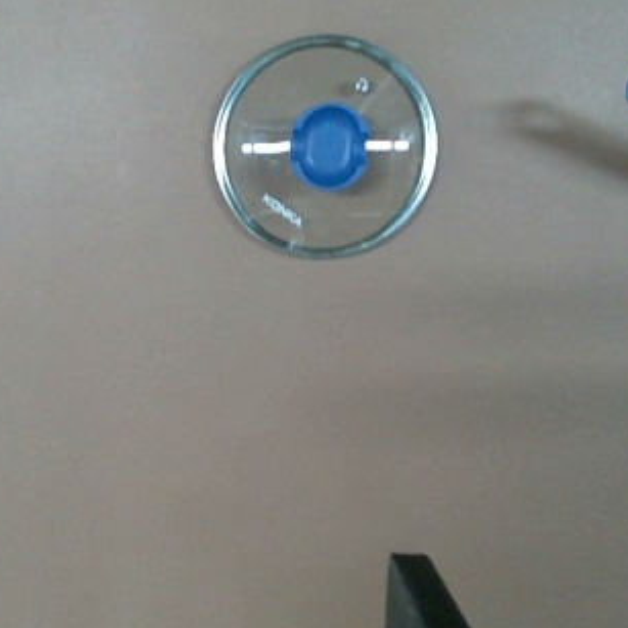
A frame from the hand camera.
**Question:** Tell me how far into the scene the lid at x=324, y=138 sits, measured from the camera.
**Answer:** The camera is 571 millimeters from the lid at x=324, y=138.

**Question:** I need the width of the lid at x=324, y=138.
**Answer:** About 174 millimeters across.

